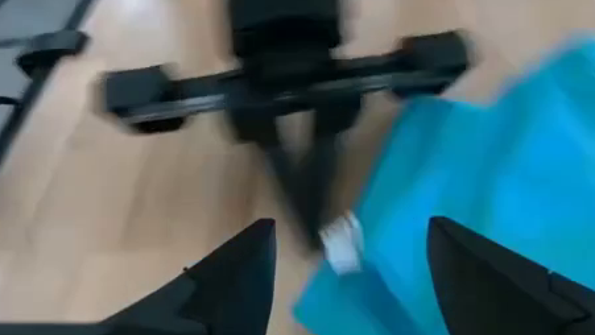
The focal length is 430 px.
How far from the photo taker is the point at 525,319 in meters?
0.065

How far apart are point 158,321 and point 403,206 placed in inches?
6.55

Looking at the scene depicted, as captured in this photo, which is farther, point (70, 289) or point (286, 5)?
point (70, 289)

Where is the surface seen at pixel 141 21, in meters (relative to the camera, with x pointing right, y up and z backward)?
(-0.134, 0.126, -0.370)

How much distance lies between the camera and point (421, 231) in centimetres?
20.2

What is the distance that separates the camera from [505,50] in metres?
0.277

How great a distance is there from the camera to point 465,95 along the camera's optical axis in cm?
26.0

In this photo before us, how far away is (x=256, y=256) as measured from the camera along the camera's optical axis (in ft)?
0.271

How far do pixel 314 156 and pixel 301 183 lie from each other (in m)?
0.015

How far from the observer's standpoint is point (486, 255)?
3.15 inches

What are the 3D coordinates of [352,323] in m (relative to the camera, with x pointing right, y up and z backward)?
(0.025, -0.069, -0.189)

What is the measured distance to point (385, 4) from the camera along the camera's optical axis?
0.328 meters

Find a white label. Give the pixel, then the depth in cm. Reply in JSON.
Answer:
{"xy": [339, 239], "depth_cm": 20.7}

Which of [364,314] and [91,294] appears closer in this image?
[364,314]

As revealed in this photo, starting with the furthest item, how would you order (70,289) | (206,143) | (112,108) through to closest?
(206,143) > (70,289) > (112,108)

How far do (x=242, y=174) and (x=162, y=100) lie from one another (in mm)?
66

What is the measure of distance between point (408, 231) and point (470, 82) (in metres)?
0.119

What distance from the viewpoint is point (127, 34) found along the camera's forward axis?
36.2 centimetres
